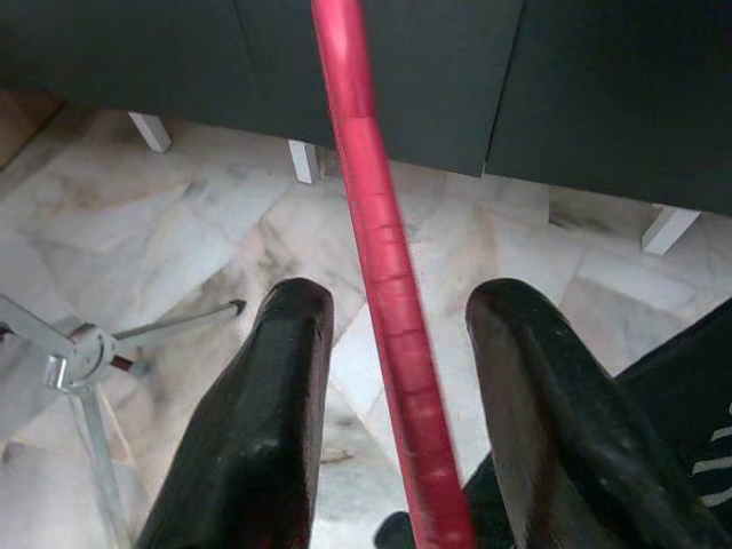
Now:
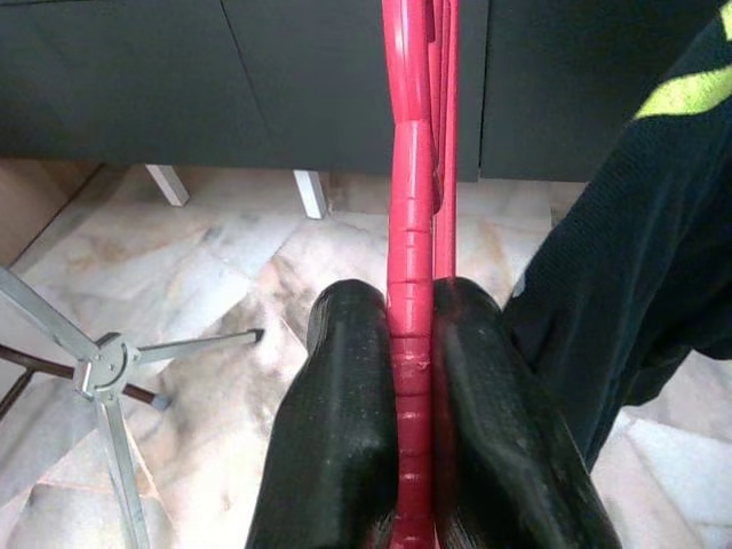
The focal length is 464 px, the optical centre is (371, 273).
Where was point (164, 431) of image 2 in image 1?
[141, 399]
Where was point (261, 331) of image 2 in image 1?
[243, 303]
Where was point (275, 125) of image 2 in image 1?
[270, 92]
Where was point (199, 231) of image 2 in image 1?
[181, 184]
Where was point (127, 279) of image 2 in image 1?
[103, 230]
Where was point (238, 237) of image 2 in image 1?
[223, 195]
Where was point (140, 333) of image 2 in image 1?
[116, 291]
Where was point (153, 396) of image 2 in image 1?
[130, 363]
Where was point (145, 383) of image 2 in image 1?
[122, 347]
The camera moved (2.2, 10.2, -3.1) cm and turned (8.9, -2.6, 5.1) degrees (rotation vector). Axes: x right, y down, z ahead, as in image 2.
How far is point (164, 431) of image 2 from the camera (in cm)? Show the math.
Match in image 1: (141, 399)
Lens distortion: small
Without the rotation = (141, 399) rotated by (-8.9, 2.6, -5.1) degrees = (170, 497)
Parallax in y = 497 - 431 = 66 px
Pixels from centre = 497 - 273 = 224 px
Depth = (focal length * move down - pixels from centre * move ahead) / parallax = (464 * 10.2 - 224 * (-3.1)) / 66 = (4732.8 - (-694.4)) / 66 = 5427.2 / 66 = 82.2 cm
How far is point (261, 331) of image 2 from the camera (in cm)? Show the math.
Match in image 1: (243, 303)
Lens distortion: small
Without the rotation = (243, 303) rotated by (-8.9, 2.6, -5.1) degrees = (269, 386)
Parallax in y = 386 - 331 = 55 px
Pixels from centre = 386 - 273 = 113 px
Depth = (focal length * move down - pixels from centre * move ahead) / parallax = (464 * 10.2 - 113 * (-3.1)) / 55 = (4732.8 - (-350.3)) / 55 = 5083.1 / 55 = 92.4 cm
